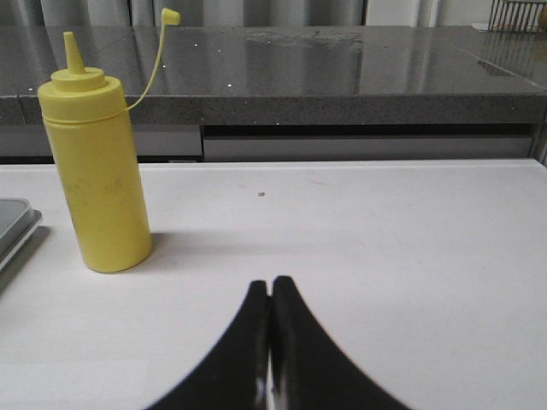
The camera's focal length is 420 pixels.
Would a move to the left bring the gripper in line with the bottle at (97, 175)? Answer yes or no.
yes
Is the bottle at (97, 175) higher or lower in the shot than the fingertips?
higher
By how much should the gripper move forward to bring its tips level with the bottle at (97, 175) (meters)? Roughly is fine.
0.22 m
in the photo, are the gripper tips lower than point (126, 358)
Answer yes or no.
no
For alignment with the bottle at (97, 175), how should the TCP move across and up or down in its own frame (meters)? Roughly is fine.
0.14 m left / 0.03 m down
